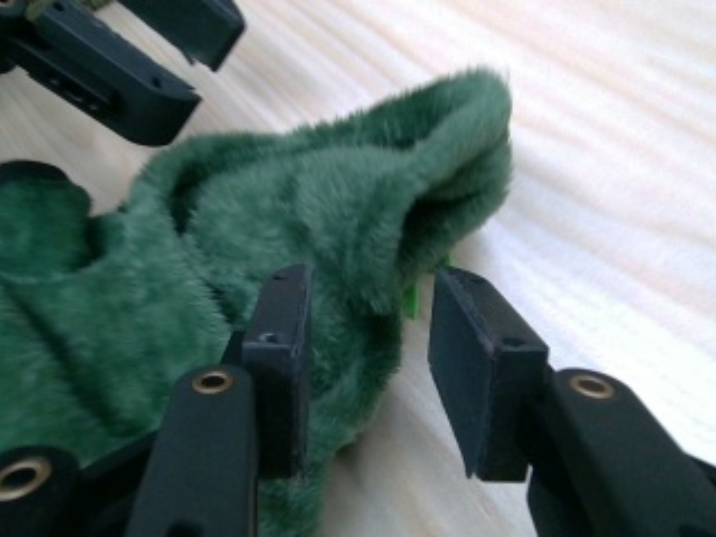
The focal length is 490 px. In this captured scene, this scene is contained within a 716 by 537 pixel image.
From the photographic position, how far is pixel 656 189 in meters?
0.167

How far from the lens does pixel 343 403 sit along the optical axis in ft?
0.417

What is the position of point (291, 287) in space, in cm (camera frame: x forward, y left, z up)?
(8.0, 1.1, -0.3)

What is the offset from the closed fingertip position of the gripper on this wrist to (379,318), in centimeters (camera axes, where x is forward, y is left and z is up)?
(1.8, -0.5, -0.7)

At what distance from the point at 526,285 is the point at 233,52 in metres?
0.173

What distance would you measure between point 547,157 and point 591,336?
0.219 ft

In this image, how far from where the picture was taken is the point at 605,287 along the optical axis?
0.506 feet

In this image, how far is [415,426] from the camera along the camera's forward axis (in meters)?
0.143

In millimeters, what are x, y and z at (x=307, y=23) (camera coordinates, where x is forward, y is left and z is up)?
(230, 24, 117)

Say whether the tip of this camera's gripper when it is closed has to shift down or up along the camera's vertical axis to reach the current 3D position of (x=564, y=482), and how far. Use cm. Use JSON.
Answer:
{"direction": "down", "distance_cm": 2.1}

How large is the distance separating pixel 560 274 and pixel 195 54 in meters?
0.140

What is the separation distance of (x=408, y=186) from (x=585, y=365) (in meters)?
0.075

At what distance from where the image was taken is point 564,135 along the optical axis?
0.181 metres

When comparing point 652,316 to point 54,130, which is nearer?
point 652,316

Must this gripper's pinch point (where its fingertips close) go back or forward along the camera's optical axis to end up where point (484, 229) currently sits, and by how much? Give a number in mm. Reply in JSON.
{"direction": "forward", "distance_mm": 56}

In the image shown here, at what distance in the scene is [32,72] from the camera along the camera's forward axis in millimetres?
116

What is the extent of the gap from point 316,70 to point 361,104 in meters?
0.031

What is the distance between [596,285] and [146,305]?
135 millimetres

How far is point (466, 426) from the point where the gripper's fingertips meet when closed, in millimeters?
41

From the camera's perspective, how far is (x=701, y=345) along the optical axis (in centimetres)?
14.3

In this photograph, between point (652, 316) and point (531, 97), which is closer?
point (652, 316)

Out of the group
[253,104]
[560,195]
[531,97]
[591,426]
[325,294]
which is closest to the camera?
[591,426]

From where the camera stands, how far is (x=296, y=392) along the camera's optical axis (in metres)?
0.065

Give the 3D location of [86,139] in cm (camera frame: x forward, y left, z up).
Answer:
(21.7, 12.7, 6.0)

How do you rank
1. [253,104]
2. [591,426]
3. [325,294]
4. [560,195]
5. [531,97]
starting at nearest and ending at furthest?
[591,426]
[325,294]
[560,195]
[531,97]
[253,104]

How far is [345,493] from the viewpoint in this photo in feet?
0.452

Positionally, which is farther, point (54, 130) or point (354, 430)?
point (54, 130)
